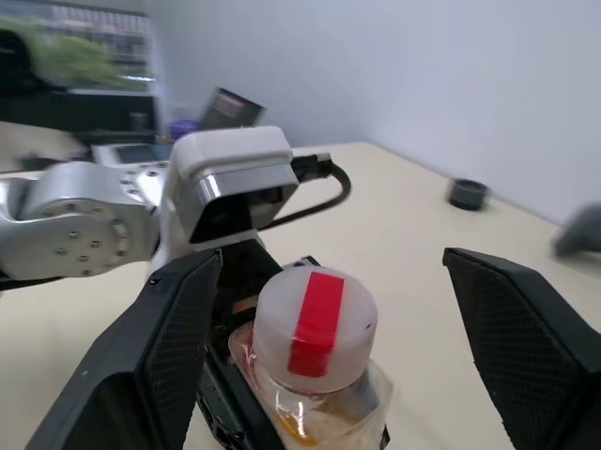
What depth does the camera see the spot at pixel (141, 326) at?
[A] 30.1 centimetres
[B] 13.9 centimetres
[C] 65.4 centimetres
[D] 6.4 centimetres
D
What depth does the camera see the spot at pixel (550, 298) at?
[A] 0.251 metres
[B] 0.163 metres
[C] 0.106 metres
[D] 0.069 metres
D
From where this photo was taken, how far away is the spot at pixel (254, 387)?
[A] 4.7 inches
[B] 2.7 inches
A
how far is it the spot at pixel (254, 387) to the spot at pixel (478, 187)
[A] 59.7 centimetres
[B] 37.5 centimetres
A
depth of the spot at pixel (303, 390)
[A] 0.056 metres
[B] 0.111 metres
B
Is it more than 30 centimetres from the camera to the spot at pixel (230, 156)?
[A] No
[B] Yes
A
